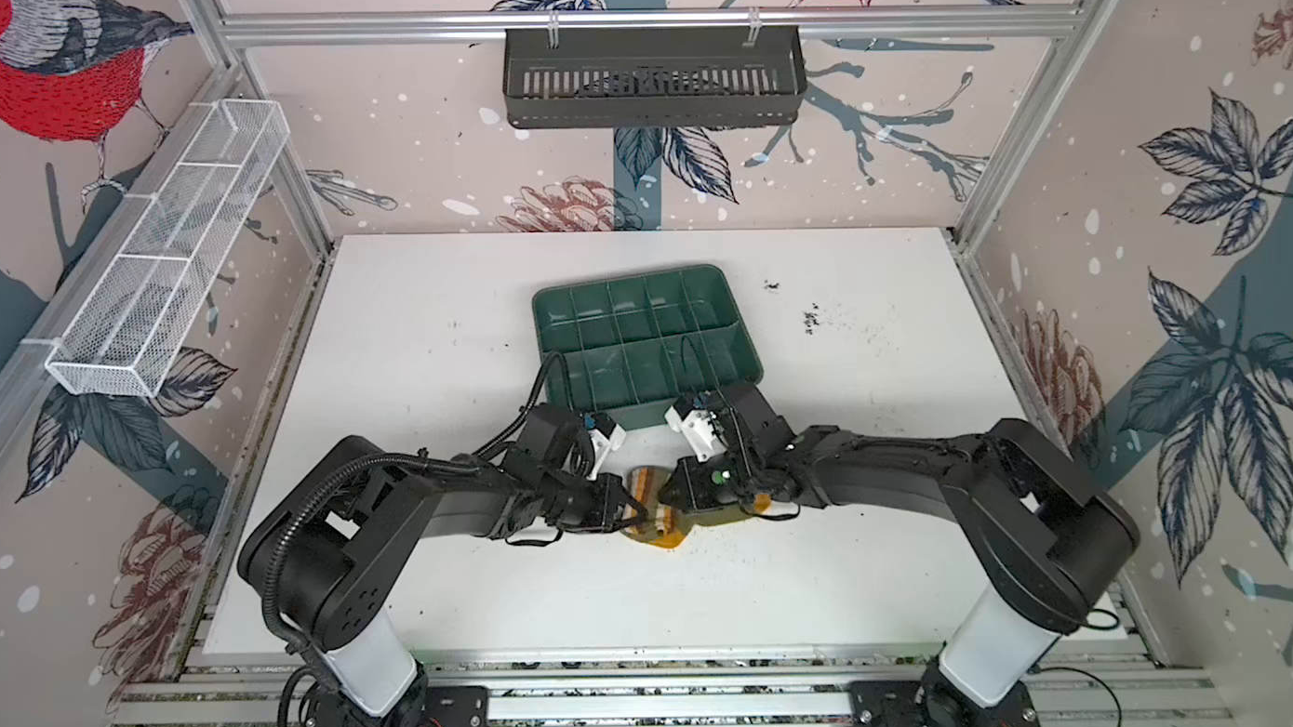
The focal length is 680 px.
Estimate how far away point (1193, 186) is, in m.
0.761
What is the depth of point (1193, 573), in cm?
77.9
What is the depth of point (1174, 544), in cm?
81.3
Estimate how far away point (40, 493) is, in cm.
67.0
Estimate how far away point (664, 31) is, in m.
0.929
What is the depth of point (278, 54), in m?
0.987
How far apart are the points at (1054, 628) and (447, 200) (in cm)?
103.1
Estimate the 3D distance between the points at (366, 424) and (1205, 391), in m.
1.058
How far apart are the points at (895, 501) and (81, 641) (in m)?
0.852
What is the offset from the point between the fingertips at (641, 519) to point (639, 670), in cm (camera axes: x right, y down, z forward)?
-0.6, 15.3, -8.0
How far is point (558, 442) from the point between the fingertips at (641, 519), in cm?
19.8
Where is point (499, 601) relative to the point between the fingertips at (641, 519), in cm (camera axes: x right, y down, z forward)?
-17.7, 8.3, -5.2
